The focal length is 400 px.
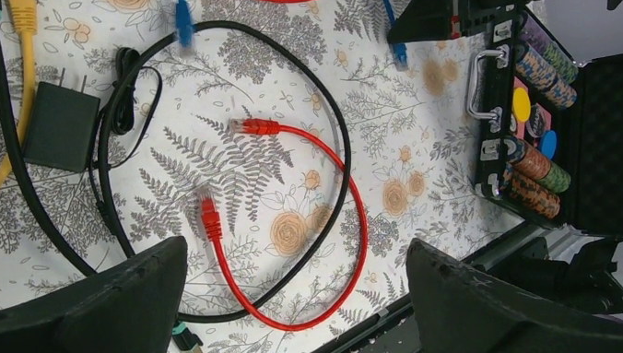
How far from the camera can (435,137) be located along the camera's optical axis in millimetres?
503

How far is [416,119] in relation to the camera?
485 millimetres

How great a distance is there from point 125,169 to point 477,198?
45.3 cm

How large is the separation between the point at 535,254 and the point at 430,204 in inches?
9.75

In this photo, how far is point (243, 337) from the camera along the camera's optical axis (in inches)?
12.75

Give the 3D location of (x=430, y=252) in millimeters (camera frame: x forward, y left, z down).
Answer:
(124, -37, 24)

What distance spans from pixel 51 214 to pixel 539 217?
61.1 cm

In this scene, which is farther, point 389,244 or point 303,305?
point 389,244

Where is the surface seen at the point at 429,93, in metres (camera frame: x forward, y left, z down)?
(0.504, -0.147, -0.103)

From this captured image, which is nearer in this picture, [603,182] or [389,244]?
[389,244]

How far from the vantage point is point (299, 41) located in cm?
38.8

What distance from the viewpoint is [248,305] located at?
1.010 feet

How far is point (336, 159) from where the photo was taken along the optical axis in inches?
15.43

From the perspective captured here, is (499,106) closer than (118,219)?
No

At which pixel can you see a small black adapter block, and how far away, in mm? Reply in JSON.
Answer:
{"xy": [61, 126], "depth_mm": 238}

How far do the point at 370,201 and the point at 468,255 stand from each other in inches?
7.80

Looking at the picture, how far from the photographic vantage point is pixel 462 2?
37.3 centimetres

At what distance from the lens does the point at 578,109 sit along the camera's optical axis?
26.50 inches
